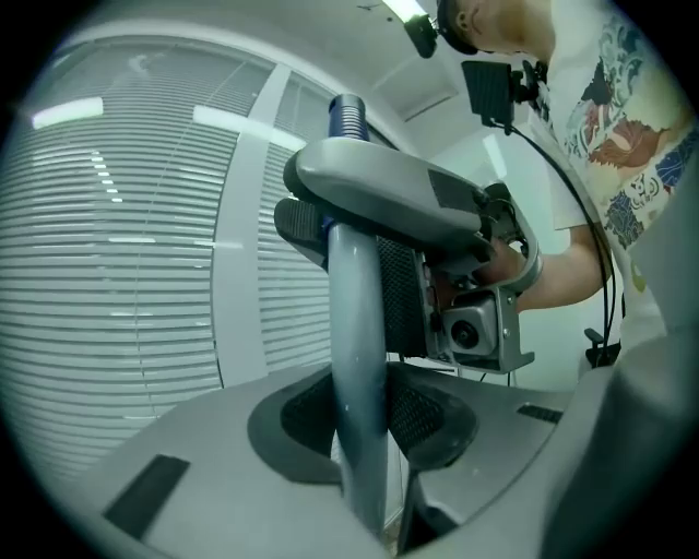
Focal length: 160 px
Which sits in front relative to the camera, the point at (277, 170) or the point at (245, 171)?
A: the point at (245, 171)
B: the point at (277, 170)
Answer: A
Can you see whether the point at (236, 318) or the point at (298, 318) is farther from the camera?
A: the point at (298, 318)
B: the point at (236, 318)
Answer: A
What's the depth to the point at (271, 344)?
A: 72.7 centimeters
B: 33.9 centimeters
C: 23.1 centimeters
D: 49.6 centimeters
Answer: B
